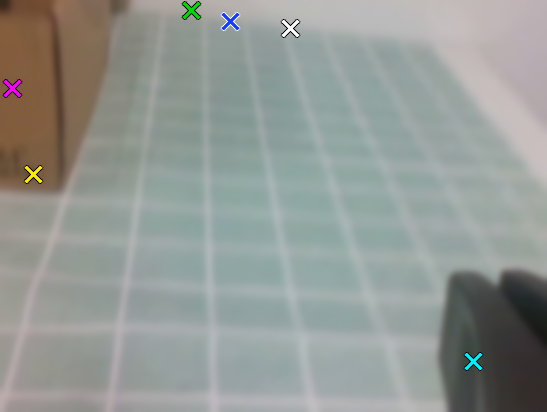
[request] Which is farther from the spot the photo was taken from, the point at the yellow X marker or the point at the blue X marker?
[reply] point at the blue X marker
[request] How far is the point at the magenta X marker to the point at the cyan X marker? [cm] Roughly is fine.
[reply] 30
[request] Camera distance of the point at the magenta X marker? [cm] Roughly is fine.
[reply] 33
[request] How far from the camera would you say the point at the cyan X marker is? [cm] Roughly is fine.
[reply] 9
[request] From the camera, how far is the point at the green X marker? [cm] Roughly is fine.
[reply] 63
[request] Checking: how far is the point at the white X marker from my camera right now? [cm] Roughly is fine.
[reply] 64
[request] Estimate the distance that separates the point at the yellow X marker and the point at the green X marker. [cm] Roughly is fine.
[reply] 33
